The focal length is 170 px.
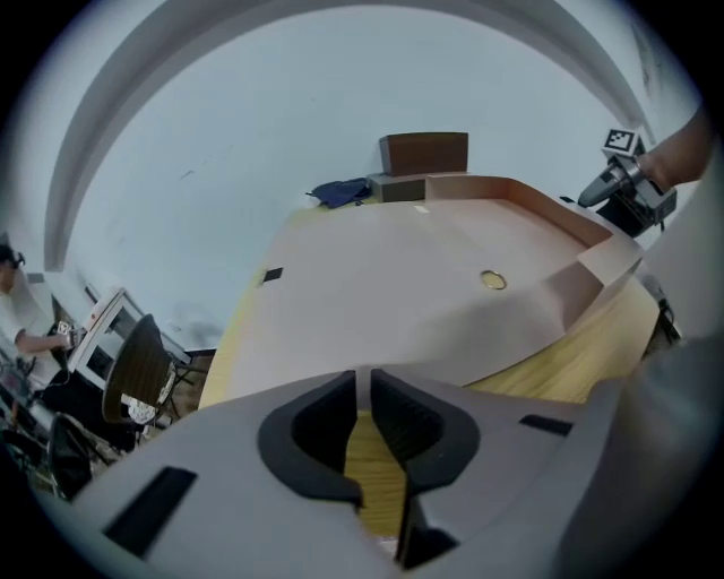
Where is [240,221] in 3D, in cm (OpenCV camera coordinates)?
(-40.8, -22.6, 47.8)

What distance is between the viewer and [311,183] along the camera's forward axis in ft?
1.449

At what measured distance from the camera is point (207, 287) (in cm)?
61.8

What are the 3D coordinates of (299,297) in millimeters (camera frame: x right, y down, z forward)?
(-63, 10, 165)

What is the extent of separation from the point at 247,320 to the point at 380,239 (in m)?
0.185

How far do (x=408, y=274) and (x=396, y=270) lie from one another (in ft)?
0.044

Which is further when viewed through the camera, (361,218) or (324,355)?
(361,218)

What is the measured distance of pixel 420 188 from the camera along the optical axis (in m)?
0.327

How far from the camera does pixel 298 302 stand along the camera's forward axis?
0.160 m

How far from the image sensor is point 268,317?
0.506ft

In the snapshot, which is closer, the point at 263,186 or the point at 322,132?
the point at 322,132

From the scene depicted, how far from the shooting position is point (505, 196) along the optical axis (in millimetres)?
279

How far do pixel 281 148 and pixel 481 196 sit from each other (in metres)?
0.516

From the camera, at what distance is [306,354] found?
5.08 inches

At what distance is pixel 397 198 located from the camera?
0.340 meters

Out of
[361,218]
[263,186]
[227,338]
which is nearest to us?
[227,338]

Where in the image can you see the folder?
[430, 295]

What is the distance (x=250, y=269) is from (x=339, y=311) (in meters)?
0.618
